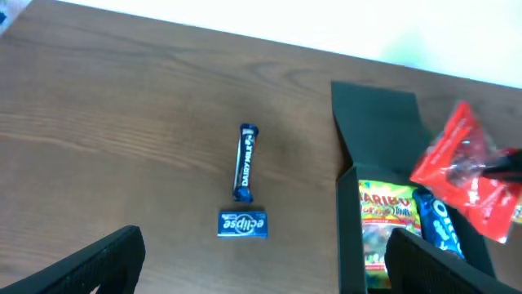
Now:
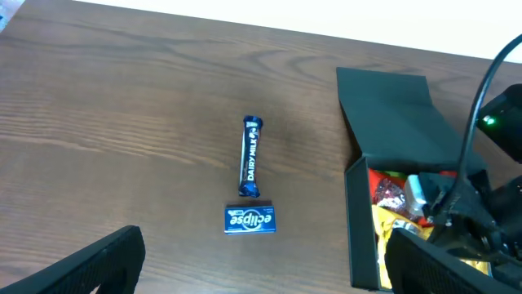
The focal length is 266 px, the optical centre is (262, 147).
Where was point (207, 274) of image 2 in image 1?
[198, 277]
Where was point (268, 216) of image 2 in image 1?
[261, 221]
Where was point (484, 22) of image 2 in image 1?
[469, 45]
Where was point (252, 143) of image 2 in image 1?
[248, 149]
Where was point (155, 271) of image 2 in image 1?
[148, 273]
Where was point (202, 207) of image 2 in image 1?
[196, 211]
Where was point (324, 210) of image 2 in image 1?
[315, 217]
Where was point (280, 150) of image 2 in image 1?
[275, 158]
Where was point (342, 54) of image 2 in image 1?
[337, 68]
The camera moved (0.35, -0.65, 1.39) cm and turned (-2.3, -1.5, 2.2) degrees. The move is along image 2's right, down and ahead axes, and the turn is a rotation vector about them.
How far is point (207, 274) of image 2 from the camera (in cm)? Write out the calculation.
Same point in image 1: (198, 277)
Lens distortion: small
Corrected for the turn = (198, 277) rotated by (2.3, 1.5, -2.2) degrees = (211, 265)
Shift in y = 265 − 274 = -9 px, too small to triangulate
Estimated depth ≈ 38.6 cm
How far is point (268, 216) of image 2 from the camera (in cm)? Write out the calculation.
Same point in image 1: (261, 221)
Lens distortion: small
Corrected for the turn = (261, 221) rotated by (2.3, 1.5, -2.2) degrees = (271, 209)
Shift in y = 209 − 216 = -7 px, too small to triangulate
Estimated depth ≈ 40.5 cm
